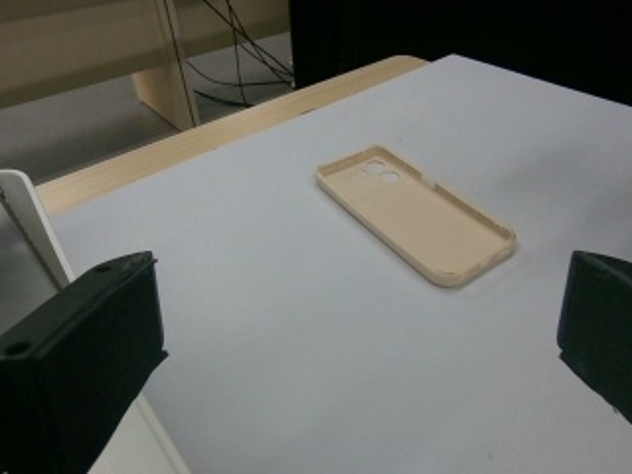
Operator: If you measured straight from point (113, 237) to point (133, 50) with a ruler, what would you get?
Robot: ~1.439 m
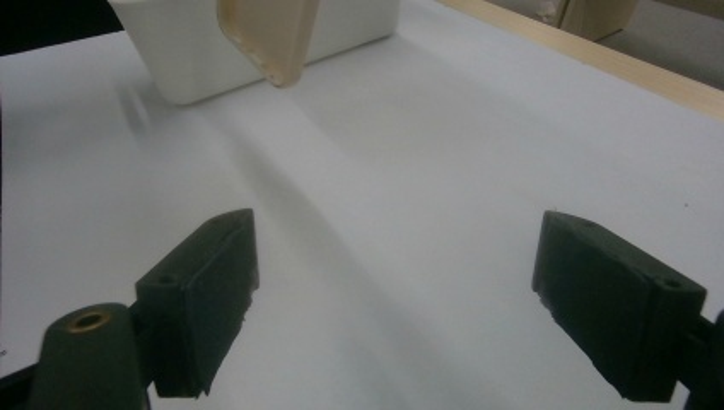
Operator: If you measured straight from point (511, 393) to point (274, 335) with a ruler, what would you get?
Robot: ~0.119 m
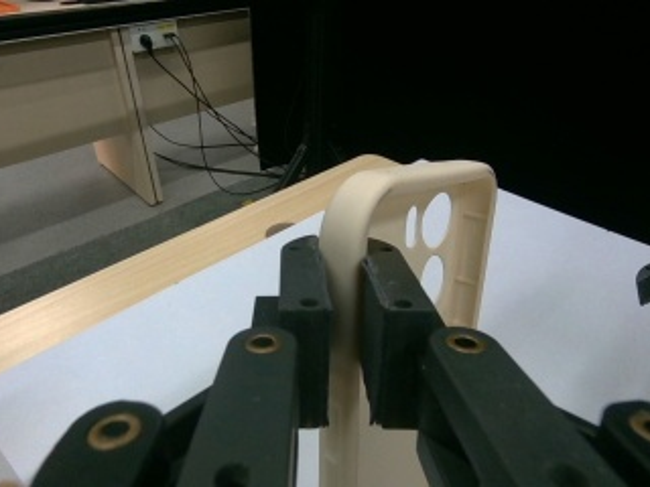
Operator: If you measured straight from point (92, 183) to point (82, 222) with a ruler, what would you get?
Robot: ~0.323 m
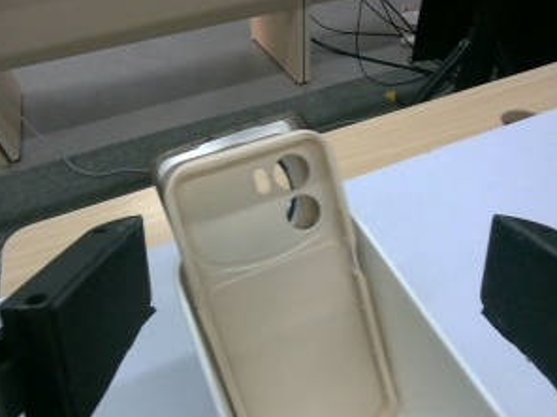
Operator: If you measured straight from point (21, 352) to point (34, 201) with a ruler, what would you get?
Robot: ~1.545 m
